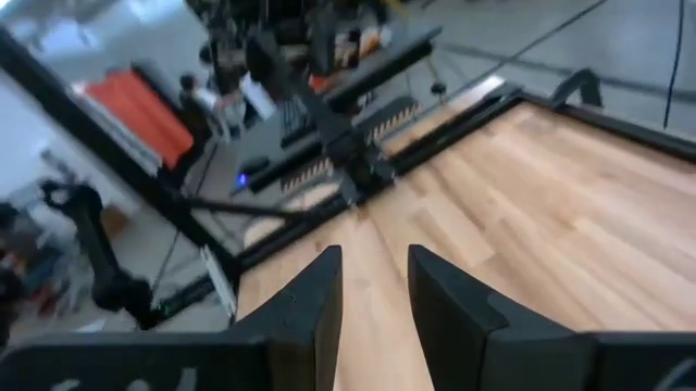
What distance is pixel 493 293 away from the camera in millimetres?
71

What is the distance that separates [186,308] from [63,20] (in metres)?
4.582

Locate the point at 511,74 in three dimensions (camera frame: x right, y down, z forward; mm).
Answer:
(1265, -946, 2667)

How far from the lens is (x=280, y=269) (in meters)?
0.741

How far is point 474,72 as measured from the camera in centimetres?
299.9

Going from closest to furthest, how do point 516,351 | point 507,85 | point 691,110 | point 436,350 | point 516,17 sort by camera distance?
1. point 516,351
2. point 436,350
3. point 507,85
4. point 691,110
5. point 516,17

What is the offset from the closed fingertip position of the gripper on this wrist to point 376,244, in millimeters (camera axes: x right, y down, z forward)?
(45, 67, 531)

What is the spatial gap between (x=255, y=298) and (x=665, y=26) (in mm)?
2896

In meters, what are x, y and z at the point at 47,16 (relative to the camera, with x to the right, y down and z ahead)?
(-3.208, -1.950, 3.741)

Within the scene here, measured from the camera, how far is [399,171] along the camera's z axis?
76.7 cm

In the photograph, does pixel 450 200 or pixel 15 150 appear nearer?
pixel 450 200

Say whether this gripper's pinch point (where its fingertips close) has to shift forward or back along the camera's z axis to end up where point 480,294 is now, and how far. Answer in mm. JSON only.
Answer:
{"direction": "back", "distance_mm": 37}

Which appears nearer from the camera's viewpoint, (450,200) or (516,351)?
(516,351)

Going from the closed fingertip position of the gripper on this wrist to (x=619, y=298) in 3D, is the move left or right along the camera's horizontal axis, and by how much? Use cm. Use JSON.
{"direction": "right", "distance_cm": 27.9}

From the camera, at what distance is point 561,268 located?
1.394 ft

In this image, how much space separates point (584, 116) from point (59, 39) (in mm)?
5072

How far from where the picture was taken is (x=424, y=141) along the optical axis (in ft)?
2.603

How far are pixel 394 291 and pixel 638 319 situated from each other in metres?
0.291

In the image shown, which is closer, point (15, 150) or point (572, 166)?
point (572, 166)

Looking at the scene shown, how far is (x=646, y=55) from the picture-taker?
6.731 feet

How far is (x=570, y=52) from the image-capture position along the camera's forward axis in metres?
2.489

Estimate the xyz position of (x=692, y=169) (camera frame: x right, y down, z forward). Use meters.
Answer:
(0.429, -0.035, 0.431)

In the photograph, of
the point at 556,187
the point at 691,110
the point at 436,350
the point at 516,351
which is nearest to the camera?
the point at 516,351

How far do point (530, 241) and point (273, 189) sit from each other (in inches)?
28.97

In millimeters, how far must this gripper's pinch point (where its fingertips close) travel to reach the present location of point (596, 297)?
389

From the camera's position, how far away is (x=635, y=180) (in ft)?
1.512
